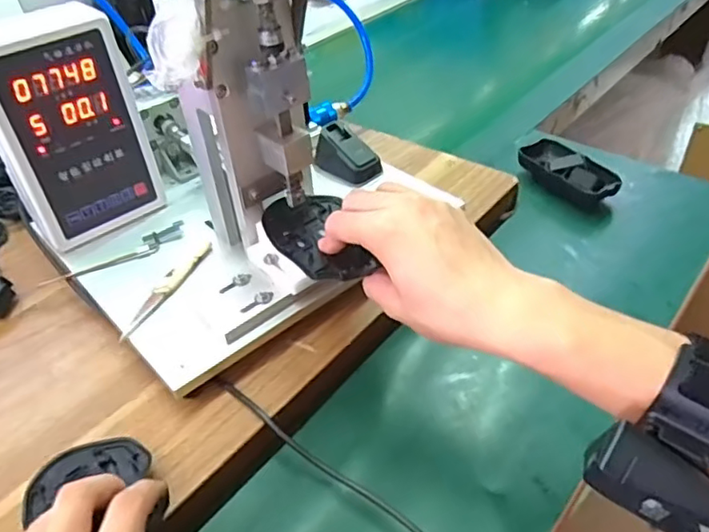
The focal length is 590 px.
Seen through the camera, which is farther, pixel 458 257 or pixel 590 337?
pixel 458 257

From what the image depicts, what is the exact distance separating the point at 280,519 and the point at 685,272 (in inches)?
16.40

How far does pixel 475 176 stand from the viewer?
24.57 inches

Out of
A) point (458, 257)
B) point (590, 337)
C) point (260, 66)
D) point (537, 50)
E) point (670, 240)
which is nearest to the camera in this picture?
point (590, 337)

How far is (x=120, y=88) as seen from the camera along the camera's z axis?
0.50m

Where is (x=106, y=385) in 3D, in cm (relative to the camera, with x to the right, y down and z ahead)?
(-18.8, 9.1, 45.1)

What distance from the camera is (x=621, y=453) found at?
28.3 centimetres

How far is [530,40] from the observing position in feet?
4.02

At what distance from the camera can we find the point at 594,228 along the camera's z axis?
598 mm

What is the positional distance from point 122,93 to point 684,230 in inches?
21.39

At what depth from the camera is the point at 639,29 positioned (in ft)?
3.09

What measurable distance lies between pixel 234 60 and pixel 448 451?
0.31 meters

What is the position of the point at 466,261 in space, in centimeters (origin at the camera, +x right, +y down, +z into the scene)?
(6.7, -0.3, 35.2)

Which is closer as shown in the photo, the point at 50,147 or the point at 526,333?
the point at 526,333

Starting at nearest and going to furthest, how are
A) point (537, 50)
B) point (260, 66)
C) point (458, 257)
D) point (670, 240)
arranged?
point (458, 257)
point (260, 66)
point (670, 240)
point (537, 50)

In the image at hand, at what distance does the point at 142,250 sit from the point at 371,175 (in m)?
0.23

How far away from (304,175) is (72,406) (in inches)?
9.82

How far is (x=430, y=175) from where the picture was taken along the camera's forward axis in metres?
0.64

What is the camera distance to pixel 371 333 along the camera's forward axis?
1.502 feet

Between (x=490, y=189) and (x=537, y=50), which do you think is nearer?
(x=490, y=189)

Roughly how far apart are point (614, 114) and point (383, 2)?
22.02 inches

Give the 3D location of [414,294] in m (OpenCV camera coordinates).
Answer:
(0.036, 0.017, 0.354)

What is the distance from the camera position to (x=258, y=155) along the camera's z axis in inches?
17.55
